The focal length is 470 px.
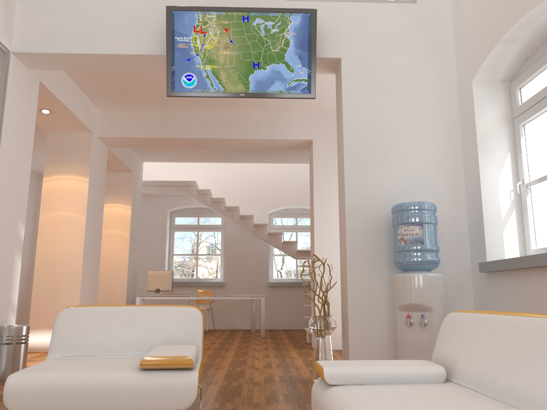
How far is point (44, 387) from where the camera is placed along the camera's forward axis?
89.1 inches

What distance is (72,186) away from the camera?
6.55 m

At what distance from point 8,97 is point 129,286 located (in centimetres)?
491

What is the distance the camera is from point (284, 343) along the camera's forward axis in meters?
7.26

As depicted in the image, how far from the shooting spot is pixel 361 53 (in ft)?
15.1

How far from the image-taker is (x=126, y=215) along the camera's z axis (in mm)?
8742

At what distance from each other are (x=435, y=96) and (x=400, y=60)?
0.49m

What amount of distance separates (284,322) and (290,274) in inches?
94.6

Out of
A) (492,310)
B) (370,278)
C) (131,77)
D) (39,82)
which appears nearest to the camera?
(492,310)

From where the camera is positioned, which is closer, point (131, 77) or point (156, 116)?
point (131, 77)

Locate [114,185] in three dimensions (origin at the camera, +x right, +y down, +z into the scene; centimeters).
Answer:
(-296, -36, 884)

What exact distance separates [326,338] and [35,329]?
4.06 meters

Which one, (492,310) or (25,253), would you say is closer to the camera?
(492,310)

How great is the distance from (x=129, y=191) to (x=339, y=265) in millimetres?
4346

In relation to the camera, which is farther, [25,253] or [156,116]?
[25,253]

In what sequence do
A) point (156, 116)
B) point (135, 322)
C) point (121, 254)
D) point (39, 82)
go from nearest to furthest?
point (135, 322) < point (39, 82) < point (156, 116) < point (121, 254)

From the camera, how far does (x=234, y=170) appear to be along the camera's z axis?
10.9 meters

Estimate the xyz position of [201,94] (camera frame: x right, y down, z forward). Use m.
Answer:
(-0.67, -1.02, 4.40)

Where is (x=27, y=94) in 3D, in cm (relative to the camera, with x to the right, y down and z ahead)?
(-250, -112, 482)

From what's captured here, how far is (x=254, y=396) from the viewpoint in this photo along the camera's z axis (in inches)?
136

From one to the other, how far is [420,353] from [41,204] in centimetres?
528

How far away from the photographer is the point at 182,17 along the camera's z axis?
4.36m

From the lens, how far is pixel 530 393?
1504 millimetres
